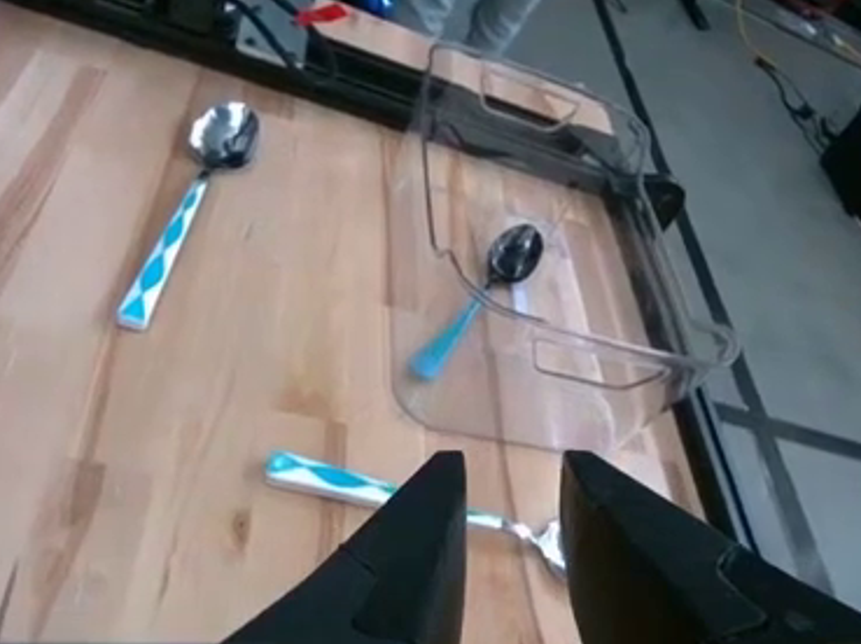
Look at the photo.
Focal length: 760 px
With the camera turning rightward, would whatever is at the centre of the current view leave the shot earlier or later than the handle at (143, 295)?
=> later
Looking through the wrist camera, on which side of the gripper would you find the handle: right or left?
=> left
